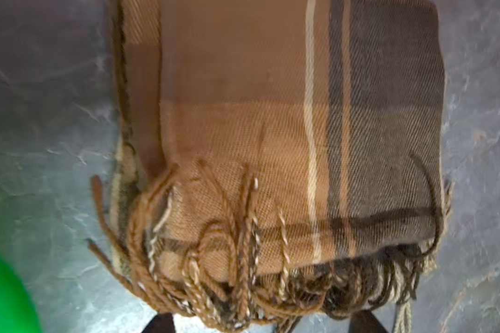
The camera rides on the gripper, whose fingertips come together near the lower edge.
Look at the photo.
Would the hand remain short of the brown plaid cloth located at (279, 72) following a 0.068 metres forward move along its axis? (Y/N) Y
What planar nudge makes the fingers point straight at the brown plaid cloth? 0.012 metres to the right, then 0.033 metres up
